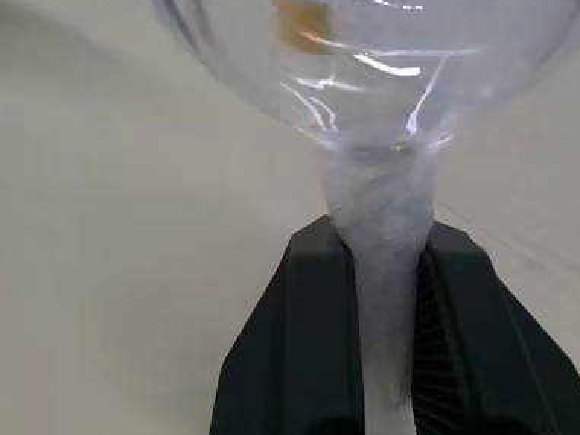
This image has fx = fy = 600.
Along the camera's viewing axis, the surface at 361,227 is 0.081 m out.
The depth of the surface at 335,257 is 0.076 m.
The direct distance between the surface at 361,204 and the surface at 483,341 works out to 0.026 m.
